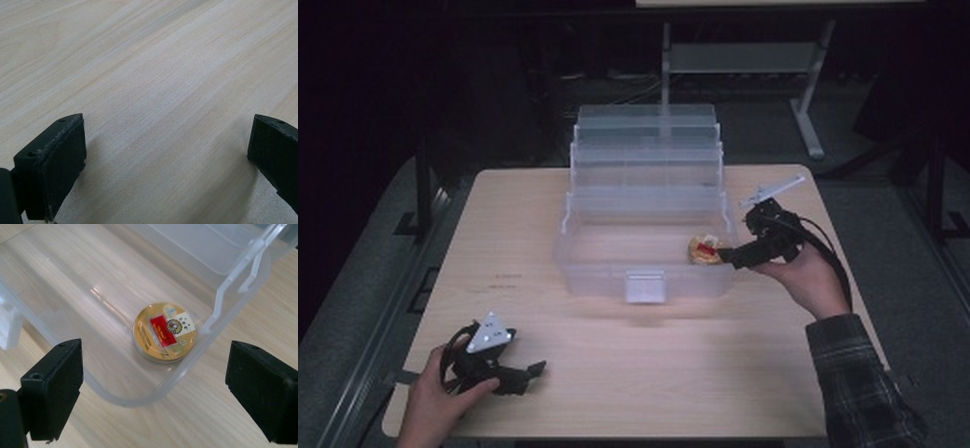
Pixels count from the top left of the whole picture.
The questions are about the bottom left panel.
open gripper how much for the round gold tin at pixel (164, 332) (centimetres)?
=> ~6.9 cm.
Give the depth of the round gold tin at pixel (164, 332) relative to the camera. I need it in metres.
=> ~0.229 m.
